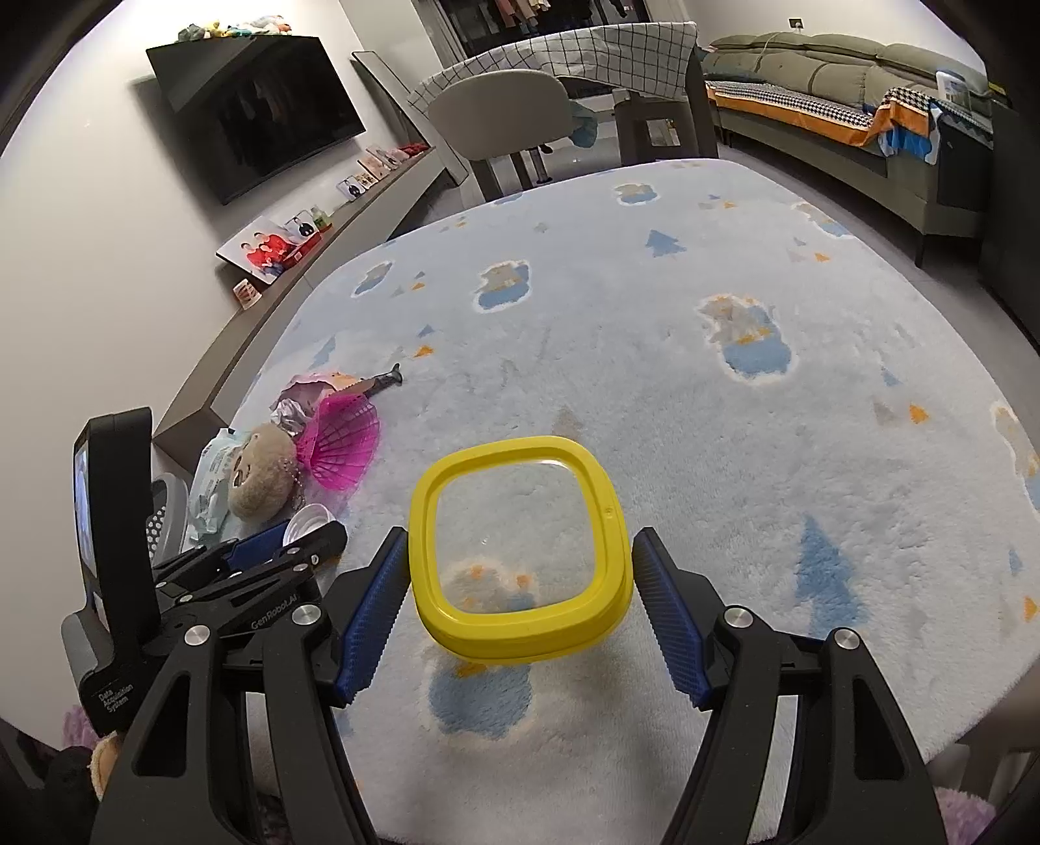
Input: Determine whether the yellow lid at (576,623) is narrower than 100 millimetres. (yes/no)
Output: yes
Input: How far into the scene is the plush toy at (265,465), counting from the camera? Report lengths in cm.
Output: approximately 23.1 centimetres
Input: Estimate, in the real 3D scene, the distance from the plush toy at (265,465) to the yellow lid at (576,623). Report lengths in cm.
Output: approximately 23.4 centimetres
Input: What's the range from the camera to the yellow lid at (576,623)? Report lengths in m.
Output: approximately 0.093 metres
